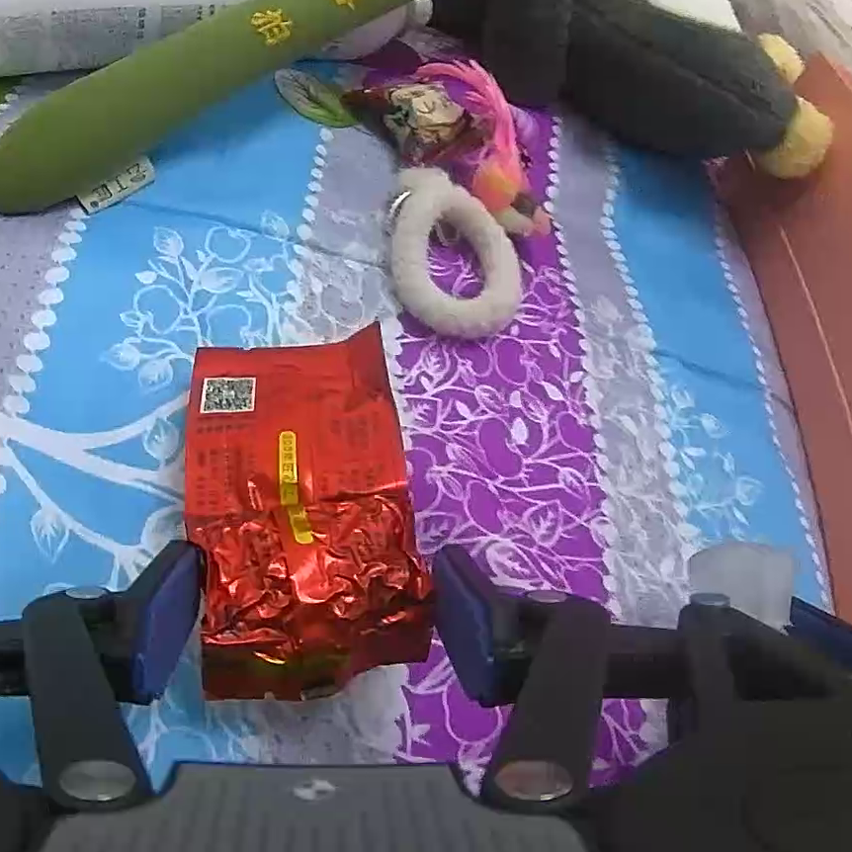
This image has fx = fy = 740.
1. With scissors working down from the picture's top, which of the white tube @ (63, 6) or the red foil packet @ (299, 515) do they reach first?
The white tube.
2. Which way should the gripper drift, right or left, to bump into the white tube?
Left.
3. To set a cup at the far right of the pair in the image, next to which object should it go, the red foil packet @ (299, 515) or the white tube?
The red foil packet.
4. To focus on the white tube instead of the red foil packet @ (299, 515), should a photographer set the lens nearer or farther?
Farther.
